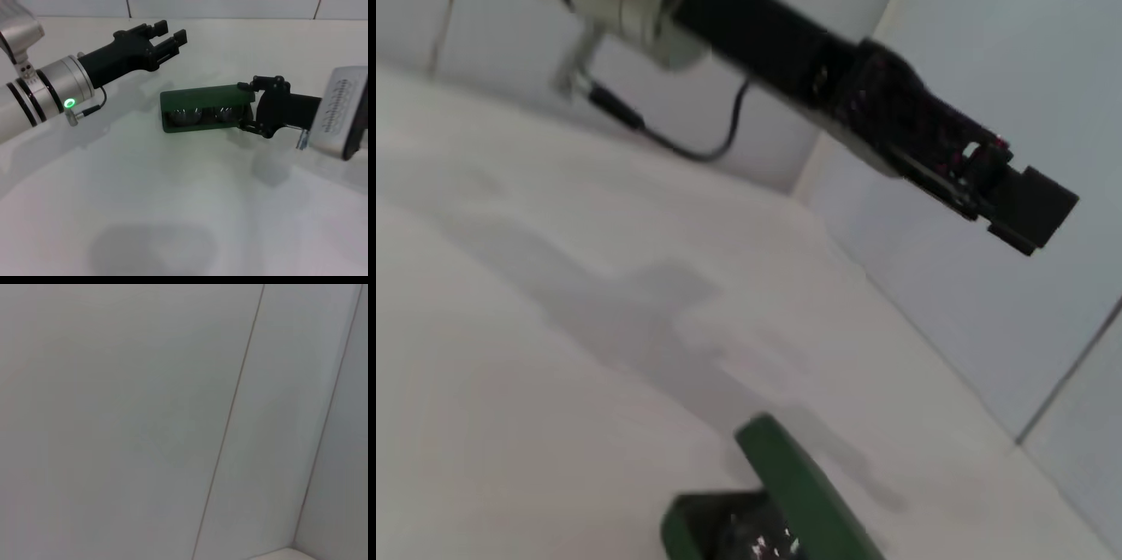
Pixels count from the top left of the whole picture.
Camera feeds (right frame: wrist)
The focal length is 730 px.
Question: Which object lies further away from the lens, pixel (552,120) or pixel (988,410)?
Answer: pixel (552,120)

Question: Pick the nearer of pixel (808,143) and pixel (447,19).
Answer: pixel (447,19)

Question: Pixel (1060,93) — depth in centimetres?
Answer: approximately 49.8cm

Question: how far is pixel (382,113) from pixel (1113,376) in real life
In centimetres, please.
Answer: approximately 47.2cm

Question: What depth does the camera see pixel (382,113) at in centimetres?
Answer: approximately 45.7cm

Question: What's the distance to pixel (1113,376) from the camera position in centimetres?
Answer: approximately 43.6cm

